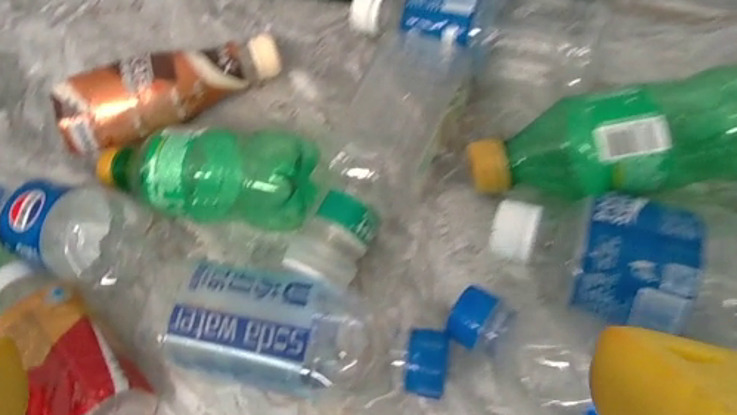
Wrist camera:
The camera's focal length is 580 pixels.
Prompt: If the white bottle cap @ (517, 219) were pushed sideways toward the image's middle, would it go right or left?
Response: left

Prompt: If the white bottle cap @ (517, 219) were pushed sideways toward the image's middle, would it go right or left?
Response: left

